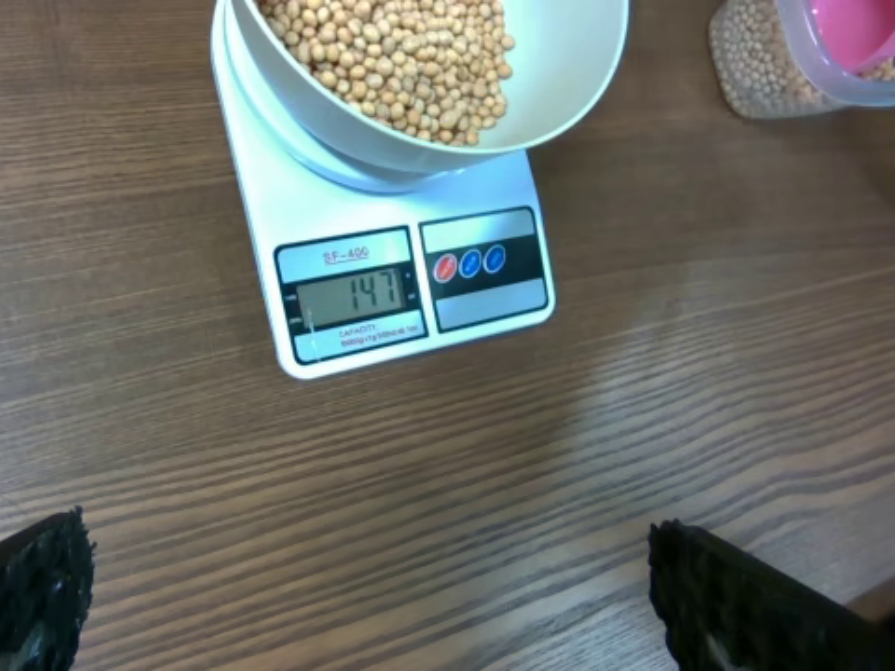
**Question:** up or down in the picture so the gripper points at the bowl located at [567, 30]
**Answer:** Up

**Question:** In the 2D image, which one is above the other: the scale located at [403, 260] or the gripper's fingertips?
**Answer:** The scale located at [403, 260]

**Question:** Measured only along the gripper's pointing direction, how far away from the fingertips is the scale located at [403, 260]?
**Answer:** 20.9 centimeters

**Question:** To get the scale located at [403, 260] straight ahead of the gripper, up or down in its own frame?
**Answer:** Down

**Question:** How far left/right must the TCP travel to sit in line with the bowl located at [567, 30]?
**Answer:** 8.2 centimeters right

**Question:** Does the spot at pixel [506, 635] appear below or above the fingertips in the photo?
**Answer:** Below

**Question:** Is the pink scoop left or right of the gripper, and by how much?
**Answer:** 28.5 centimeters right

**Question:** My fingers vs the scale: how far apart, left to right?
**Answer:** 0.8 centimeters right

